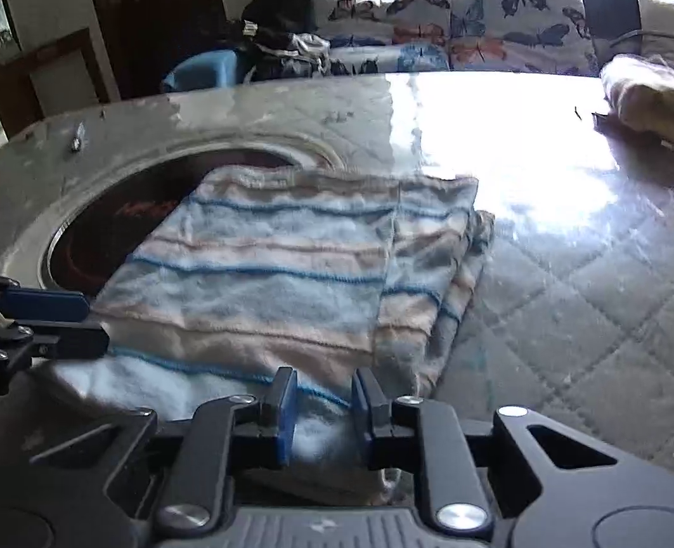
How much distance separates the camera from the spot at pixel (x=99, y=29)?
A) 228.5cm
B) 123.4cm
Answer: A) 228.5cm
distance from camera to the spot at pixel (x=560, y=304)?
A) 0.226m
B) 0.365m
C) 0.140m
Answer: A) 0.226m
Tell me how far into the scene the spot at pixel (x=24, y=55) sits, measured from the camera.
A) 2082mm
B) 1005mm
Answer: A) 2082mm
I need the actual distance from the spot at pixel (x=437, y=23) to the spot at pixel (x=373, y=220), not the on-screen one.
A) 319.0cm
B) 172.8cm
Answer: B) 172.8cm
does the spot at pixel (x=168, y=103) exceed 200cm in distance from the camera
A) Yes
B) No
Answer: B) No
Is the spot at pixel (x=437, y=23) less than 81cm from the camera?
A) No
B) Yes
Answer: A) No
